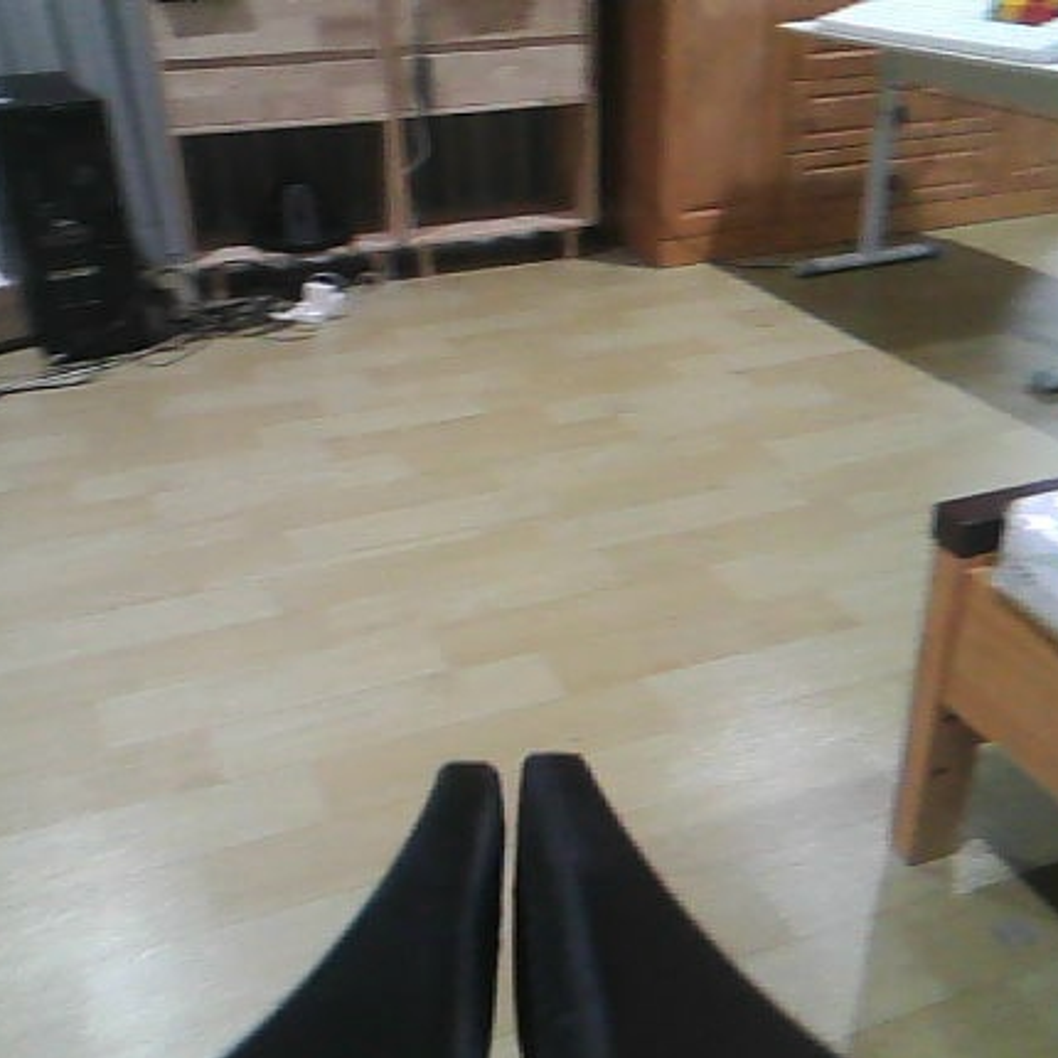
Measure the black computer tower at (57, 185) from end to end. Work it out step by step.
Physical size ≈ 63.8 cm
Endpoints: (29, 74), (100, 355)
Apparent size = √((100 − 29)² + (355 − 74)²) = 290 px
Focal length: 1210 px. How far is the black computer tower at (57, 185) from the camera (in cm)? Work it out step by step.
Distance = focal length × physical size ÷ apparent size = 1210 × 63.8 ÷ 290 = 266.2 cm
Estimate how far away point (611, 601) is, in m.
1.898
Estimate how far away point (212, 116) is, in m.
2.865
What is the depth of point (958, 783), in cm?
134.9
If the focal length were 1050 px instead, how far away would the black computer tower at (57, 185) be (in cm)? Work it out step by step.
Distance = focal length × physical size ÷ apparent size = 1050 × 63.8 ÷ 290 = 231.0 cm
